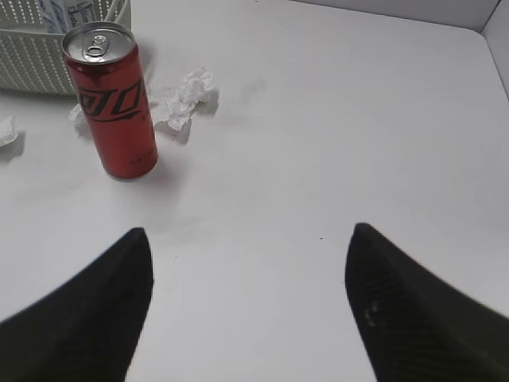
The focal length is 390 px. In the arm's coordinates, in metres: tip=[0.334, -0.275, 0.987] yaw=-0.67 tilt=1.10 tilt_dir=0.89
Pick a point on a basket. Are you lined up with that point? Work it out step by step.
Basket: pixel (48, 60)
Spot straight below the gripper: below the picture
Error right in the picture ≈ -0.200 m
Error up in the picture ≈ 0.296 m
Picture right, in the arm's axes = (cos(yaw), sin(yaw)) = (cos(-0.67), sin(-0.67)) = (0.784, -0.621)
Picture up, in the arm's axes = (-sin(yaw), cos(yaw)) = (0.621, 0.784)
Move = error right · picture right + error up · picture up = -0.200 · (0.784, -0.621) + 0.296 · (0.621, 0.784) = (0.027, 0.356) m
Target = tip + move = (0.334, -0.275) + (0.027, 0.356) = (0.361, 0.081) m
Distance to move = √(0.027² + 0.356²) = 0.357 m
Lined up (within 0.02 m)? 0.357 ≥ 0.02, so no
